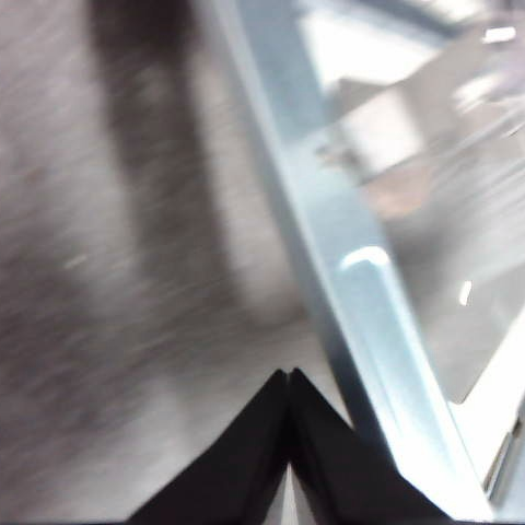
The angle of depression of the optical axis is 40 deg.
